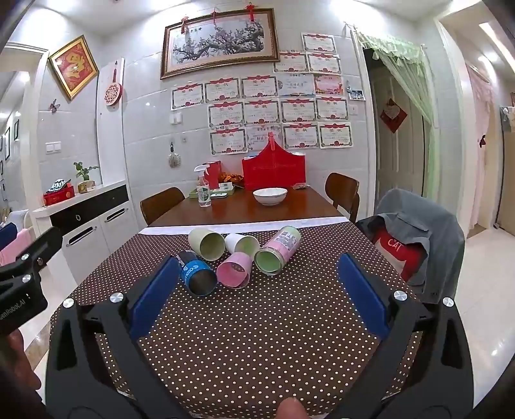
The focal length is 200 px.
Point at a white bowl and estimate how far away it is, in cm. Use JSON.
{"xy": [272, 199], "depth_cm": 92.7}
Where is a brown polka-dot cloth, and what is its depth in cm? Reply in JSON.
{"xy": [229, 352], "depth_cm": 23.3}
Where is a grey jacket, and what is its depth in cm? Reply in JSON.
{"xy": [412, 219], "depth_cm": 58.7}
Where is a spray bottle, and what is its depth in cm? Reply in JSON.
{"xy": [202, 185], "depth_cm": 101.6}
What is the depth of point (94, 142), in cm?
138.1
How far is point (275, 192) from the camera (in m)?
1.048
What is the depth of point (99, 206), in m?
1.150
